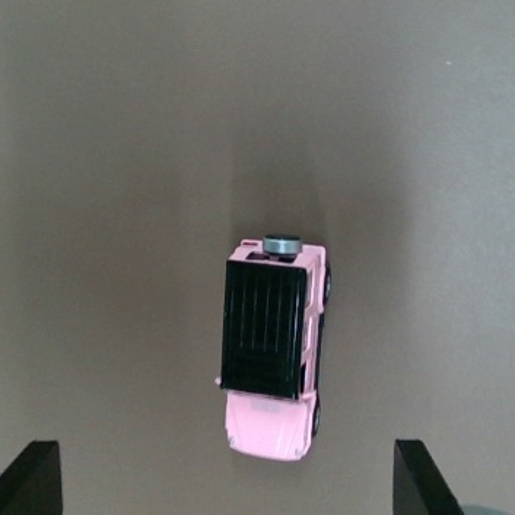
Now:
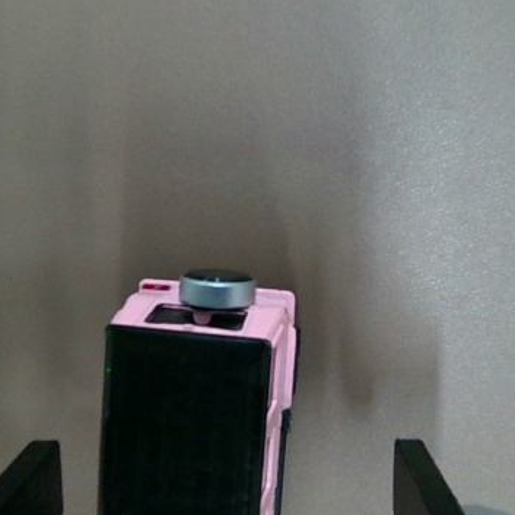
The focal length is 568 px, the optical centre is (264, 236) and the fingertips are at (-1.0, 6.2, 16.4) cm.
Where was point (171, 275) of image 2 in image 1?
[258, 236]
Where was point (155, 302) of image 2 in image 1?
[250, 250]
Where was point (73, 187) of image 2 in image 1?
[206, 187]
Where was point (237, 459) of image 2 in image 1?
[289, 326]
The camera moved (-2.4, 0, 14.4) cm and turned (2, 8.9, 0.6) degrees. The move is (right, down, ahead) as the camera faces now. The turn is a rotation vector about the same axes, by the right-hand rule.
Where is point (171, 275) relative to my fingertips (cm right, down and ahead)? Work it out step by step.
In image 1: (258, 236)
Lens distortion: small, but there's too little parallax to triangulate reliably
Depth ≈ 18.9 cm
Right of the camera = (x - centre x) · depth / focal length = (171 - 264) · 18.9 / 568 = -3.1 cm
Down from the camera = (y - centre y) · depth / focal length = (275 - 236) · 18.9 / 568 = 1.3 cm
From the fingertips = (right, down, depth) - fingertips = (-3.1, 1.3, 18.9) - (-1.0, 6.2, 16.4) = (-2.1, -4.9, 2.5) cm
Between the fingers? no
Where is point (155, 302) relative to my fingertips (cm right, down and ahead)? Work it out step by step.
In image 1: (250, 250)
Lens distortion: small, but there's too little parallax to triangulate reliably
Depth ≈ 15.9 cm
Right of the camera = (x - centre x) · depth / focal length = (155 - 264) · 15.9 / 568 = -3.1 cm
Down from the camera = (y - centre y) · depth / focal length = (302 - 236) · 15.9 / 568 = 1.8 cm
From the fingertips = (right, down, depth) - fingertips = (-3.1, 1.8, 15.9) - (-1.0, 6.2, 16.4) = (-2.1, -4.4, -0.5) cm
Between the fingers? no
